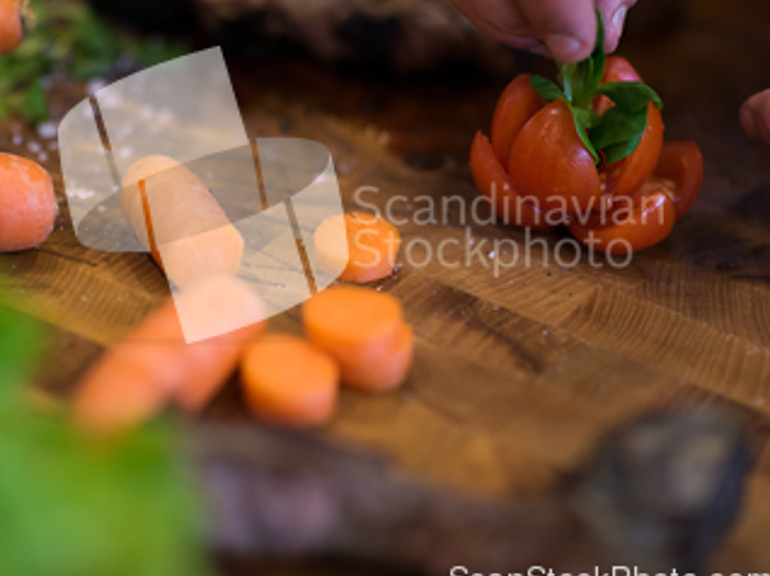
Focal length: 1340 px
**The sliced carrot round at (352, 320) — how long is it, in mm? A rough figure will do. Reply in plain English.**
I make the sliced carrot round at (352, 320) about 26 mm.

